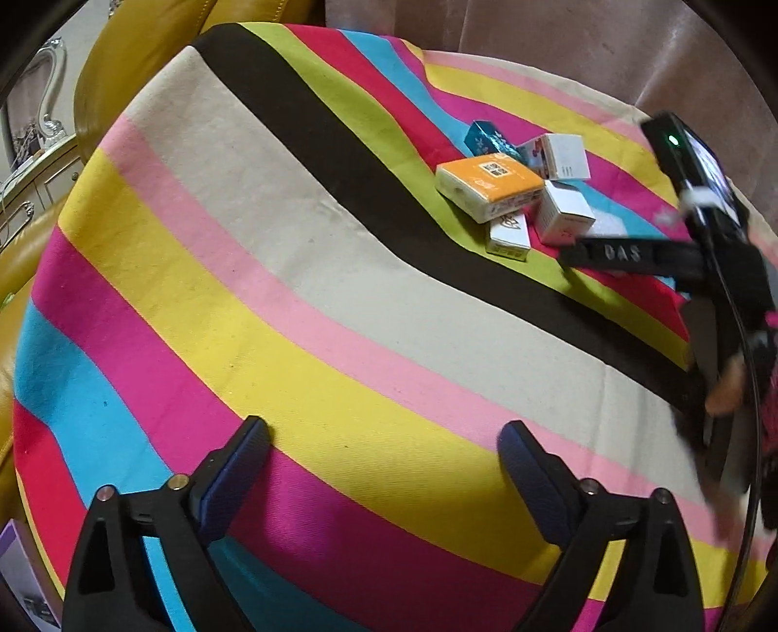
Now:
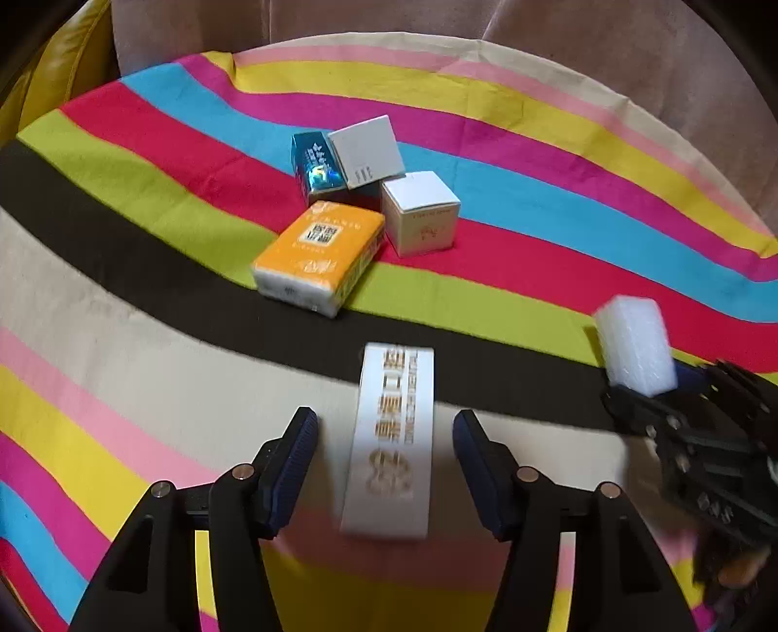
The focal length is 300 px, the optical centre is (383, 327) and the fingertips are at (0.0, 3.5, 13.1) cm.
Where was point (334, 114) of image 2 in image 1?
[521, 134]
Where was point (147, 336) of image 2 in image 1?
[373, 255]
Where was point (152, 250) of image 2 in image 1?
[388, 188]
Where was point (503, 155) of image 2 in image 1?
[642, 207]
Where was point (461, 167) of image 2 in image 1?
[612, 208]
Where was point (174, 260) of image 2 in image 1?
[404, 202]
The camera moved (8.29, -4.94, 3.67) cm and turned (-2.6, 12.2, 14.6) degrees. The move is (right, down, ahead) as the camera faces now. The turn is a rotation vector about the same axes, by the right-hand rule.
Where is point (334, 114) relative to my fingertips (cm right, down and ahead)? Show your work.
In image 1: (521, 134)
Lens distortion: too large to triangulate
Depth ≈ 22.8 cm
Right of the camera ≈ -4.6 cm
Down from the camera ≈ -20.1 cm
Offset = (right, down, depth) - fingertips = (-4.6, -20.1, 22.8) - (0.0, 3.5, 13.1) = (-4.6, -23.6, 9.7) cm
Would closing now pinch that exact spot? no
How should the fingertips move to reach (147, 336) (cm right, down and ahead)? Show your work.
In image 1: (373, 255)
Lens distortion: too large to triangulate
Depth ≈ 13.7 cm
Right of the camera ≈ -14.0 cm
Down from the camera ≈ 0.5 cm
Offset = (right, down, depth) - fingertips = (-14.0, 0.5, 13.7) - (0.0, 3.5, 13.1) = (-14.0, -3.0, 0.6) cm
Would closing now pinch that exact spot? no
